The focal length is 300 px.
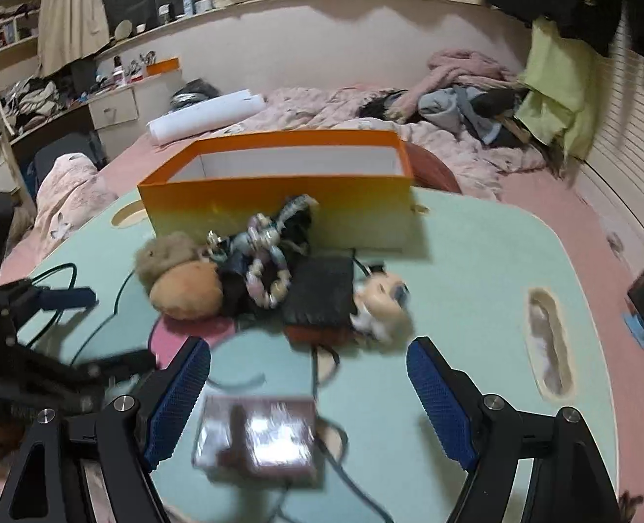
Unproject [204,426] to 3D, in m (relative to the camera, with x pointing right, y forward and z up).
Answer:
(-0.054, 0.118, -0.077)

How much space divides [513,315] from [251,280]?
181mm

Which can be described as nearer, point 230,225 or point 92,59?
point 230,225

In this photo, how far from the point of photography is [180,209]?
24.2 cm

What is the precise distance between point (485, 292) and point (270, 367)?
0.530ft

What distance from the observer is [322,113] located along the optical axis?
3.347 ft

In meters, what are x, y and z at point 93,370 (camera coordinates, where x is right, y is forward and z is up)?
(-0.120, 0.118, -0.058)

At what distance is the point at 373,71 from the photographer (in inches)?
46.99

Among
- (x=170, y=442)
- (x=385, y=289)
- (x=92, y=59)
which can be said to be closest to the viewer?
(x=170, y=442)

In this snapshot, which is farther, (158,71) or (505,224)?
(158,71)

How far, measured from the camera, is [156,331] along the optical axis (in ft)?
0.614

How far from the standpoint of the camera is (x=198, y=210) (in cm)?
24.1

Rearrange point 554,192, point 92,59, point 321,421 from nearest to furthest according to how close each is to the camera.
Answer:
point 321,421
point 554,192
point 92,59

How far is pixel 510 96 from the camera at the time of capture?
719 millimetres

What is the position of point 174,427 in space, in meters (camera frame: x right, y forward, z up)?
(-0.043, 0.072, -0.050)

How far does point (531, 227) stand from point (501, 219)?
37 millimetres

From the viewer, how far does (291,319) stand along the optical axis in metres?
0.163

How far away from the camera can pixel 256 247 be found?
0.579ft

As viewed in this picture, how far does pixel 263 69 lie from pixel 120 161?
2.715 ft

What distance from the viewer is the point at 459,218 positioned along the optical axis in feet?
0.920

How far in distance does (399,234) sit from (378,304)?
95 millimetres

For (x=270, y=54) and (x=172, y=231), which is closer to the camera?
(x=172, y=231)

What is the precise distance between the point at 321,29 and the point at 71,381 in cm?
152.2
